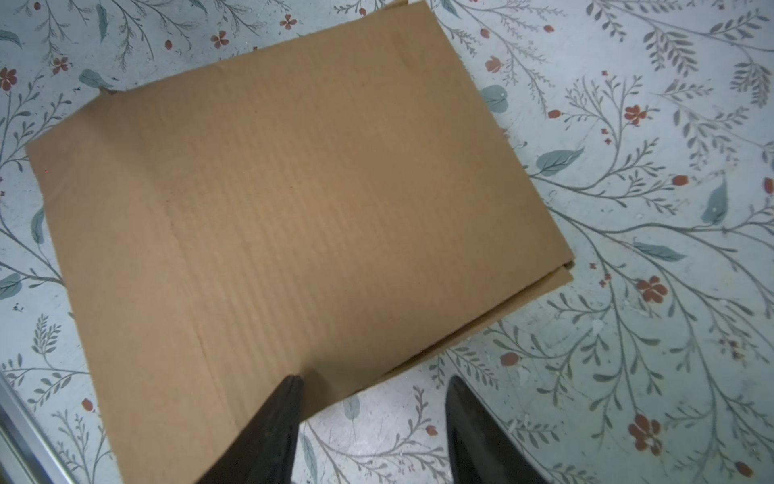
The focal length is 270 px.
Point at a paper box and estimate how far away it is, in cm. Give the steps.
Pixel: (296, 214)
Endpoints: (190, 71), (359, 388)
Span in the image = √((359 − 190)² + (388 − 71)²) = 359 px
Real span ≈ 15.0 cm
Depth = focal length × real span ÷ span in the image = 270 × 15.0 ÷ 359 = 11.3 cm
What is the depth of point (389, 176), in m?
0.12
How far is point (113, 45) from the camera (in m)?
0.22
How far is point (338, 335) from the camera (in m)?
0.10
